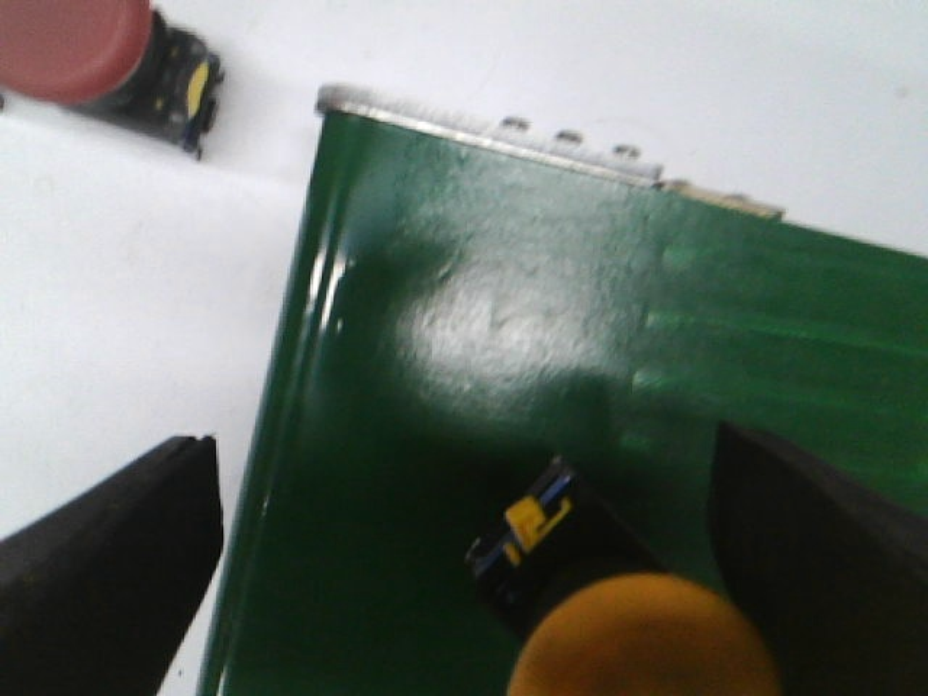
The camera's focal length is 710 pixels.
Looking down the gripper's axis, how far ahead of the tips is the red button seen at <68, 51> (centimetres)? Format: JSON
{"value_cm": 6.2}

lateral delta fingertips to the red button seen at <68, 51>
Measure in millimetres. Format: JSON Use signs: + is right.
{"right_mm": -80}

